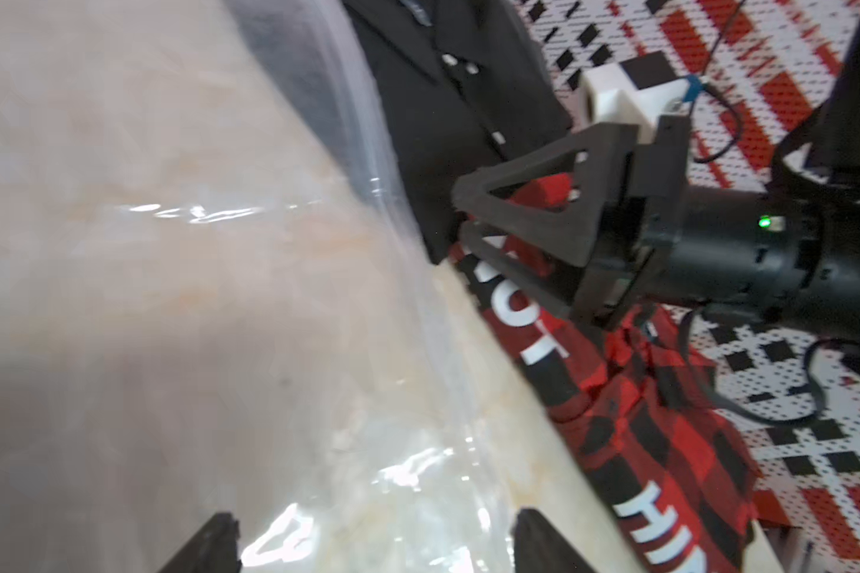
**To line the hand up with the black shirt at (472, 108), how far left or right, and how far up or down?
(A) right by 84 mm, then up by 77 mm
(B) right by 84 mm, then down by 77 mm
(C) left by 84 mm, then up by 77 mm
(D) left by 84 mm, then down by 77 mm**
A

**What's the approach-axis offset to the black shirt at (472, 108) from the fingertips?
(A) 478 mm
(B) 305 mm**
B

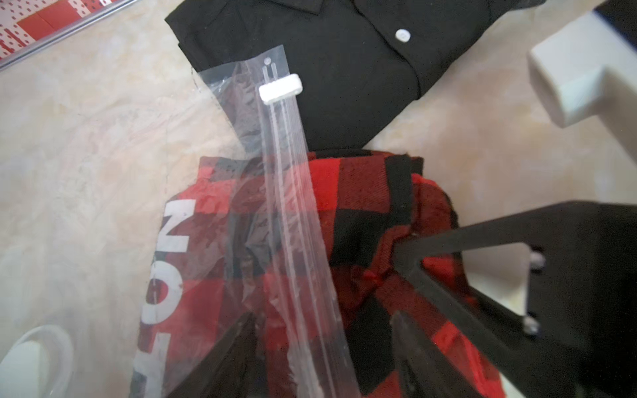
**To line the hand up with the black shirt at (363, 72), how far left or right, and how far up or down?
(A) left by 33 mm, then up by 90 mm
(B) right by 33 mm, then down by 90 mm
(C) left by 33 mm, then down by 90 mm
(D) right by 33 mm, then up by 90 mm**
D

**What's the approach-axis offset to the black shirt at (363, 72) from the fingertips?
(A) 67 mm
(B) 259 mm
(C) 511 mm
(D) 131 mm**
D

